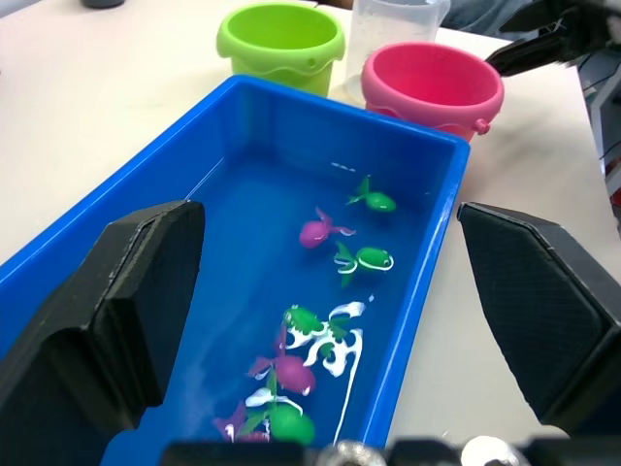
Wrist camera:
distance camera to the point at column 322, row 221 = 29.2 cm
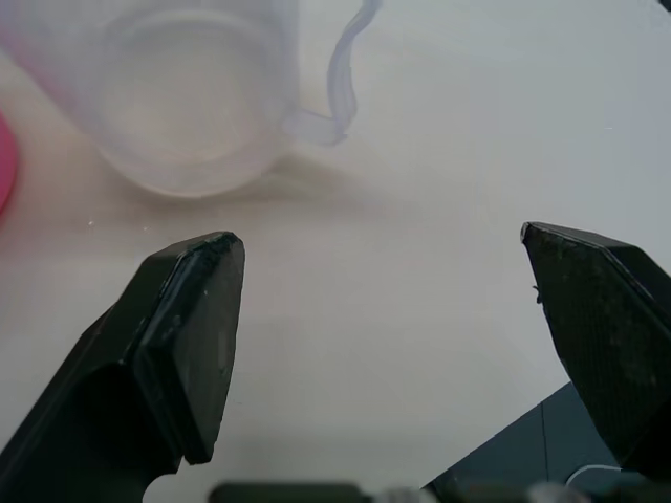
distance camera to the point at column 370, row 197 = 17.7 cm
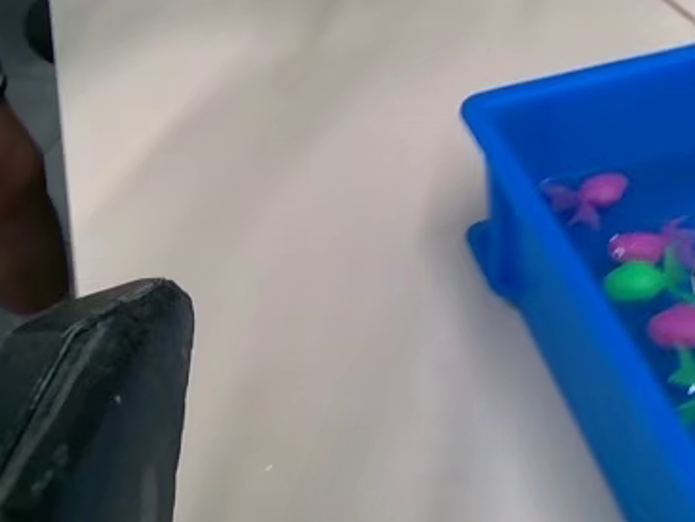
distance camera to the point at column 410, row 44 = 48.4 cm
